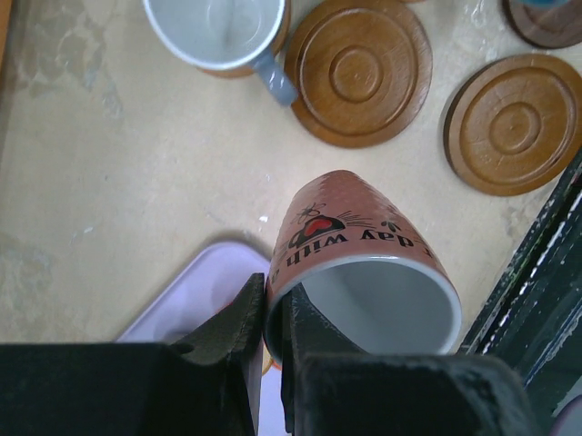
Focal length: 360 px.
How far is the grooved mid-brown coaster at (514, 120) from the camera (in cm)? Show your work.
Physical size ≈ 10.7 cm
Edge pixels: (512, 56), (512, 194)
Size in the image = 194 - 56 = 138 px
Distance = focal length · physical size / size in the image = 360 · 10.7 / 138 = 27.9 cm
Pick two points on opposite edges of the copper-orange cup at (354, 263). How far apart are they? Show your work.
Physical size ≈ 5.7 cm
Edge pixels: (270, 268), (437, 259)
Size in the image = √((437 - 270)² + (268 - 259)²) = 167 px
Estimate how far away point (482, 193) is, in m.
0.303
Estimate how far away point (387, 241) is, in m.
0.111
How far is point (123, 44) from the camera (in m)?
0.260
